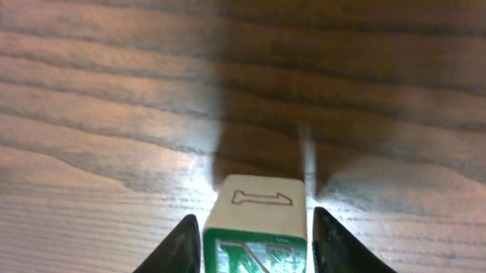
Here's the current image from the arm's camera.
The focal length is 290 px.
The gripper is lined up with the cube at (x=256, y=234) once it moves 0.1 inches to the right and 0.5 inches up.
